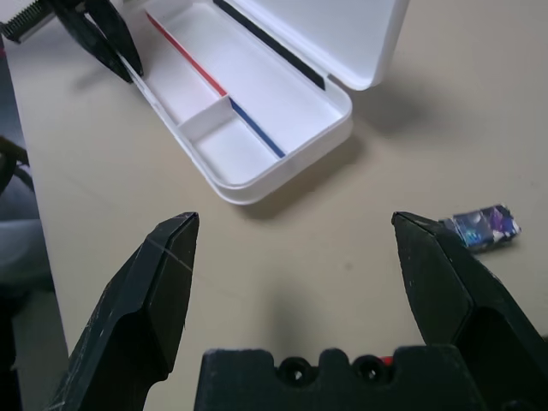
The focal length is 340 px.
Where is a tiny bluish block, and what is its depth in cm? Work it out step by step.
Pixel: (485, 226)
Endpoints: (475, 210), (488, 247)
Span in the image = sqrt((488 - 475)^2 + (247 - 210)^2) = 39 px
Real span ≈ 1.7 cm
Distance = focal length * real span / span in the image = 340 * 1.7 / 39 = 14.8 cm
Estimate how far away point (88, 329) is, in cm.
7.1
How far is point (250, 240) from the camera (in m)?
0.17
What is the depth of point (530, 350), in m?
0.06
